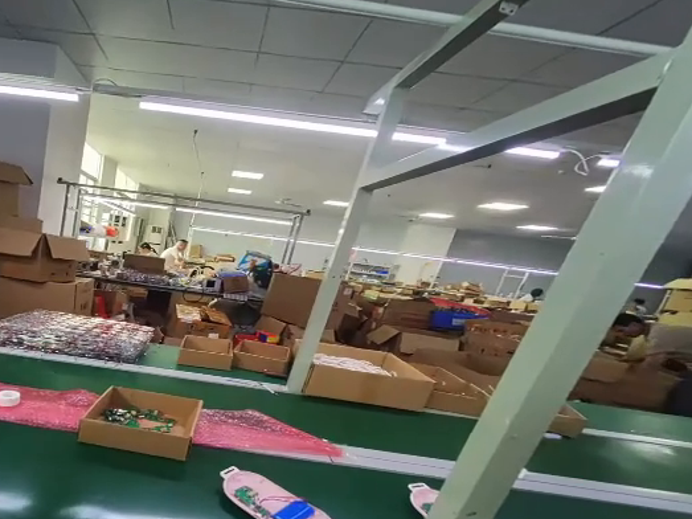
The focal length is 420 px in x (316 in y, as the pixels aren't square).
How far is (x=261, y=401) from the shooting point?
113.5cm

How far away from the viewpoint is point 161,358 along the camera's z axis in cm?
124.2

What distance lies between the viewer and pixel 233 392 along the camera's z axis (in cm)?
115.2

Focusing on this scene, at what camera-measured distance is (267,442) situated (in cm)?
82.0

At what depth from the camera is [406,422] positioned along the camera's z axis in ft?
4.306

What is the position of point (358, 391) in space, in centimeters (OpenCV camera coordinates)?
(4.4, 49.4, 122.0)

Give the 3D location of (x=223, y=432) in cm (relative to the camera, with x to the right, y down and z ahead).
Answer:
(-23.6, 48.2, 80.2)

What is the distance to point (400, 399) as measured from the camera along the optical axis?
1266 millimetres

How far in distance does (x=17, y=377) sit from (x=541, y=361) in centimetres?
130.0

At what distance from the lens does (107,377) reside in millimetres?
1121

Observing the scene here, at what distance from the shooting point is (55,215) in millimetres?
3397

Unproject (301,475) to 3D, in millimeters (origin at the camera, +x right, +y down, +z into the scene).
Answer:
(-97, 804, 1113)

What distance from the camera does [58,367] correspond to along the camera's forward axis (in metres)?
1.035
